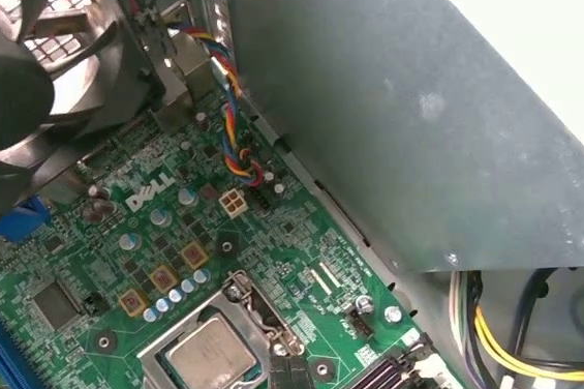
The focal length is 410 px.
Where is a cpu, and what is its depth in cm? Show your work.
Position in the image: (210, 359)
Edges: (183, 380), (237, 337)
Span in pixels = sqrt((237 - 183)^2 + (380 - 337)^2) = 69 px
Physical span ≈ 3.2 cm
Depth = focal length * physical span / span in pixels = 410 * 3.2 / 69 = 19.0 cm
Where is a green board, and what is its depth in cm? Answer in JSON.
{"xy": [92, 248], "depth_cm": 20.2}
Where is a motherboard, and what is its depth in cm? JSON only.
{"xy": [123, 279], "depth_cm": 20.0}
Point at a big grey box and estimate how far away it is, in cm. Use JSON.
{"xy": [401, 123], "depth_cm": 10.8}
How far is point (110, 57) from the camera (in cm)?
13.8
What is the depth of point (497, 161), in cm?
8.5
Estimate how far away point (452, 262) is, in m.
0.14
